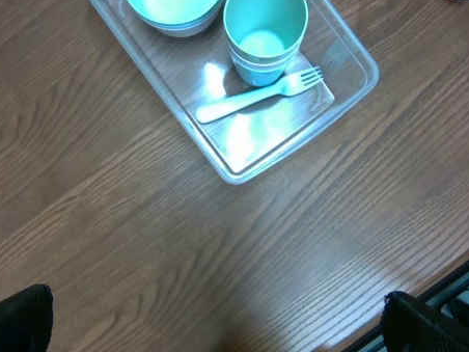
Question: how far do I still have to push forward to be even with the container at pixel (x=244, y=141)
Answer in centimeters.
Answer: 33.3 cm.

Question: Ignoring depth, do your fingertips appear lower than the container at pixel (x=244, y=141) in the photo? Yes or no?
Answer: Yes.

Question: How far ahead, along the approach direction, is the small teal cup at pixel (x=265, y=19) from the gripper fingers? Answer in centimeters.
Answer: 32.6 cm ahead.

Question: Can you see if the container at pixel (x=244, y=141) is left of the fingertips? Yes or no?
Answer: No.

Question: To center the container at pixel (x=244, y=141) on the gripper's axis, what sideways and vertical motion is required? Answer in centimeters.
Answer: The gripper should go 3.1 cm to the right and 6.9 cm down.

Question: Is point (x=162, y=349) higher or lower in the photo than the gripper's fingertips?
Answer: Point (x=162, y=349) is lower in the photo.

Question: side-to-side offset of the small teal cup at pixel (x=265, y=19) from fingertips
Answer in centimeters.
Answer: Estimate: 4.9 cm to the right.

